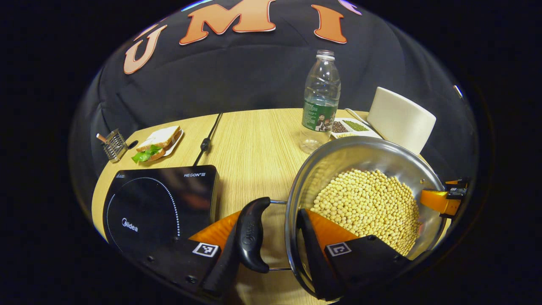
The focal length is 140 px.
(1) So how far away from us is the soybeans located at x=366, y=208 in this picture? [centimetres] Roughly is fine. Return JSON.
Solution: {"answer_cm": 15}
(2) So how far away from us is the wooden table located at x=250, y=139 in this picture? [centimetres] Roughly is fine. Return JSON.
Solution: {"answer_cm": 31}
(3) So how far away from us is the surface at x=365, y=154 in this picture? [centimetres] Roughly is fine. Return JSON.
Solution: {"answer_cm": 18}
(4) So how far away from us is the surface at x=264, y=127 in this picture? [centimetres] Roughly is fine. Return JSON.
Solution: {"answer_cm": 36}
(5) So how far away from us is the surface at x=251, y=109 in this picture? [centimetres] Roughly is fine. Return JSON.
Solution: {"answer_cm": 51}
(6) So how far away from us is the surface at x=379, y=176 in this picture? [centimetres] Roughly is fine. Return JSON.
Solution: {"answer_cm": 18}
